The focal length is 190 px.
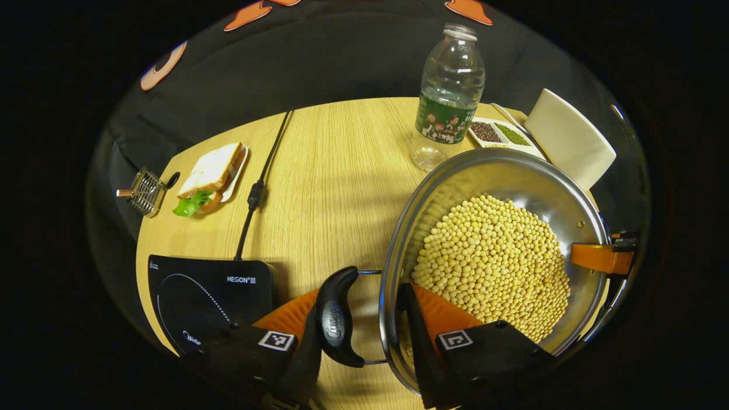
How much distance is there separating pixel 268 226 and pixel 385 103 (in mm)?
352

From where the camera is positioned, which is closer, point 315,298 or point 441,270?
point 315,298

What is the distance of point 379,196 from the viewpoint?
21.9 centimetres

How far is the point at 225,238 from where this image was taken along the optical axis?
19.2 cm

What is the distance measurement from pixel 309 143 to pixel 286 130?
82 millimetres

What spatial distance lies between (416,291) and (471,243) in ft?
0.280

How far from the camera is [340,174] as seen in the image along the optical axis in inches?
9.43

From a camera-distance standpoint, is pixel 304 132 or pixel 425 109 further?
pixel 304 132

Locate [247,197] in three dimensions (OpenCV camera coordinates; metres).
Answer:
(-0.165, -0.013, 0.226)

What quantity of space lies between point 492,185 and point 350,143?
0.209m

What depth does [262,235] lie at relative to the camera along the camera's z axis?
196 millimetres

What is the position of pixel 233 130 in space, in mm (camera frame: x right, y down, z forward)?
(-325, -211, 343)

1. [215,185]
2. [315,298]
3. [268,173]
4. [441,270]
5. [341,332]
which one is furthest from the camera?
[268,173]

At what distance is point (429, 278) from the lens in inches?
5.86

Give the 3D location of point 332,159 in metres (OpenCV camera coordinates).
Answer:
(-0.045, -0.073, 0.255)

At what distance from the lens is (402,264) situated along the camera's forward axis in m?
0.111

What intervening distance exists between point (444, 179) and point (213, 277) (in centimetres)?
23.0

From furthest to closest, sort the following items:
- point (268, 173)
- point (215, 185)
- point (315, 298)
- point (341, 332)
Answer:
point (268, 173) > point (215, 185) > point (315, 298) > point (341, 332)

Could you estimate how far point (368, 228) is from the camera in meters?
0.198

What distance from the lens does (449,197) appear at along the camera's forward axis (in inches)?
6.50

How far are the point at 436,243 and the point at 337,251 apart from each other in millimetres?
100

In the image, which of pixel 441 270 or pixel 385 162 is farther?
pixel 385 162

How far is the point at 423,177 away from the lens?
23.4 cm
